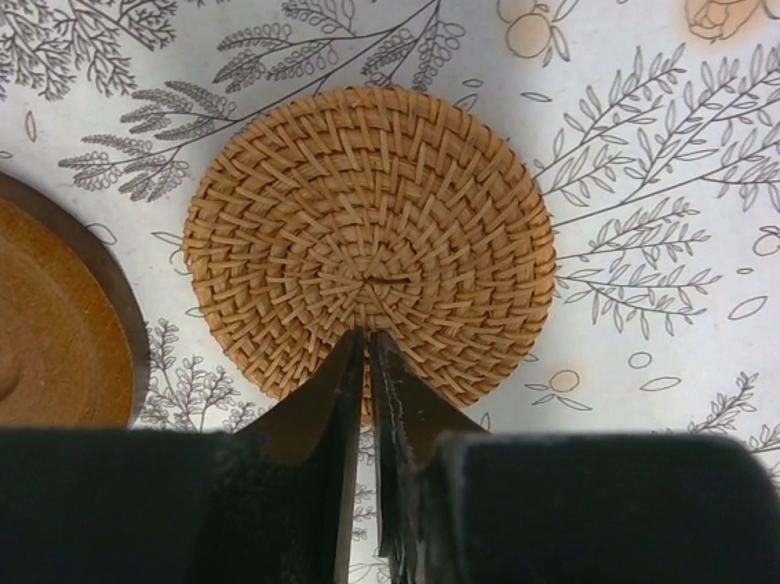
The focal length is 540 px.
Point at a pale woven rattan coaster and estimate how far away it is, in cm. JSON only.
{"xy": [374, 210], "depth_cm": 13.6}
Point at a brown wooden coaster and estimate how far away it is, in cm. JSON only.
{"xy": [35, 340], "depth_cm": 15.4}
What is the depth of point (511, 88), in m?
0.130
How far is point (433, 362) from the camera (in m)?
0.150
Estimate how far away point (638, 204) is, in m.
0.140
